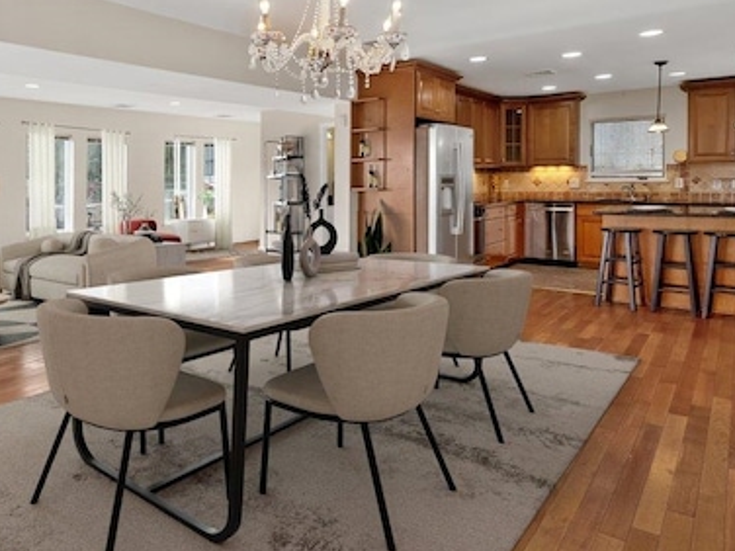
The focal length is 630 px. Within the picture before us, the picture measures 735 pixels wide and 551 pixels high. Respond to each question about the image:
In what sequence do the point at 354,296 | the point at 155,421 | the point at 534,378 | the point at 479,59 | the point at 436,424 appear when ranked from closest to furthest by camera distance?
the point at 155,421, the point at 354,296, the point at 436,424, the point at 534,378, the point at 479,59

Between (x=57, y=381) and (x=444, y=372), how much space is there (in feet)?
8.94

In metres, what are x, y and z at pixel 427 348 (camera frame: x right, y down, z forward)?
(0.20, 0.26, 2.33)

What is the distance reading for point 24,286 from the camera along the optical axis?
21.9 feet

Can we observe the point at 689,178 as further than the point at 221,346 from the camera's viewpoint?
Yes

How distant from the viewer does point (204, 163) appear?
37.8ft

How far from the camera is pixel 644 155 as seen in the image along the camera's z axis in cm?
941

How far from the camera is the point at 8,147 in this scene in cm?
825

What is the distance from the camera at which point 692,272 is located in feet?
21.2

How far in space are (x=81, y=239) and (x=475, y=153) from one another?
548cm

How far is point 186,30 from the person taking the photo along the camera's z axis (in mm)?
5027

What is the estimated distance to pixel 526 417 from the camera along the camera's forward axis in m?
3.54

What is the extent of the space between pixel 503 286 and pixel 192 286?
4.87 ft

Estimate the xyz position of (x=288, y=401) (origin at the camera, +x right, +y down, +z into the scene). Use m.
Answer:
(-0.30, 0.47, 2.34)

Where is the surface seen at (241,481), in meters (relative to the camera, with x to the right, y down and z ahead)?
(-0.43, 0.70, 2.12)

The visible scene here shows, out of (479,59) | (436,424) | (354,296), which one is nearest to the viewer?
(354,296)

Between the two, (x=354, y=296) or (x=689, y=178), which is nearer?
(x=354, y=296)

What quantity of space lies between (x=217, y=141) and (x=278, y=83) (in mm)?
5666

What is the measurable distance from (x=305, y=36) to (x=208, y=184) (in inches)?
343

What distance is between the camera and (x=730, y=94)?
8626 mm

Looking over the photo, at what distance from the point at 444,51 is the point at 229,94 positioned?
7.09 ft

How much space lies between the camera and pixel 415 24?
211 inches
